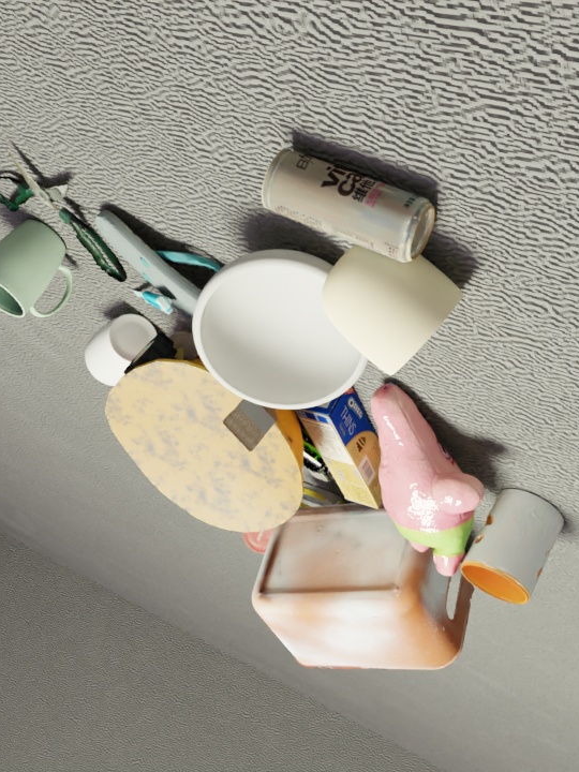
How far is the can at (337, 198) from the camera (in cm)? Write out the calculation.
Opposite edges: (265, 175), (429, 237)
True size ≈ 14.3 cm
Apparent size = √((429 − 265)² + (237 − 175)²) = 175 px
Focal length ≈ 980 px
Depth = focal length × true size ÷ apparent size = 980 × 14.3 ÷ 175 = 80.1 cm
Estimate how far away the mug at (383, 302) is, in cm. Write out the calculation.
Opposite edges: (339, 259), (430, 338)
True size ≈ 10.6 cm
Apparent size = √((430 − 339)² + (338 − 259)²) = 121 px
Depth = focal length × true size ÷ apparent size = 980 × 10.6 ÷ 121 = 85.9 cm
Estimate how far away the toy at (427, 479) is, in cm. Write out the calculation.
Opposite edges: (386, 383), (450, 576)
True size ≈ 22.9 cm
Apparent size = √((450 − 386)² + (576 − 383)²) = 203 px
Depth = focal length × true size ÷ apparent size = 980 × 22.9 ÷ 203 = 110.6 cm
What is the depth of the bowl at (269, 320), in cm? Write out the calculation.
Opposite edges: (199, 355), (364, 356)
True size ≈ 16.4 cm
Apparent size = √((364 − 199)² + (356 − 355)²) = 165 px
Depth = focal length × true size ÷ apparent size = 980 × 16.4 ÷ 165 = 97.4 cm
